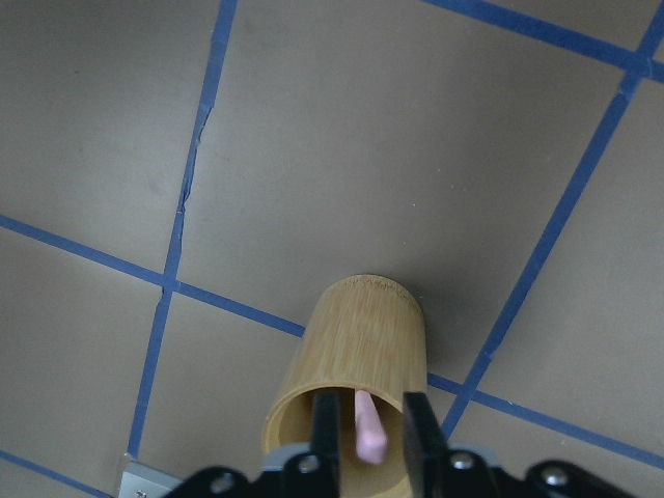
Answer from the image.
the spot at <415, 63> distance from viewpoint: 28.6 cm
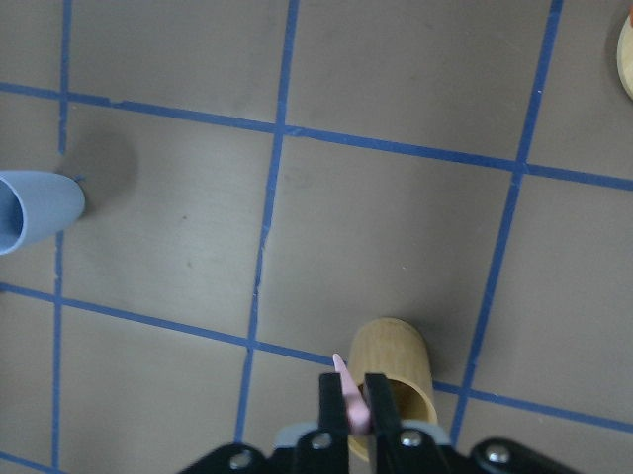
the spot at <336, 278> distance from viewpoint: 48.9 cm
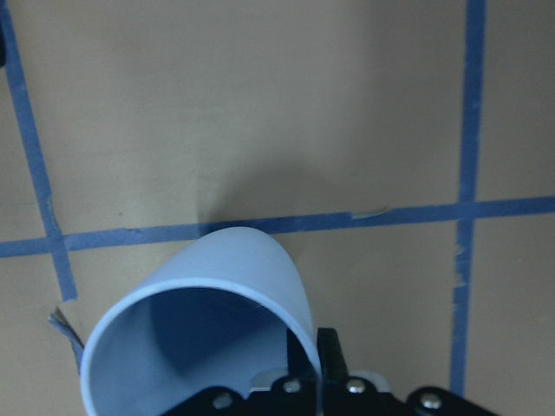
the spot at <79, 208> distance from viewpoint: 23.4 cm
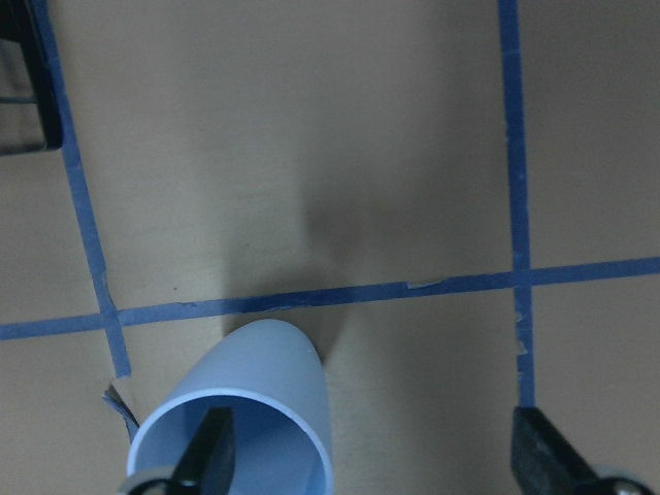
the spot at <197, 206> distance from viewpoint: 26.7 cm
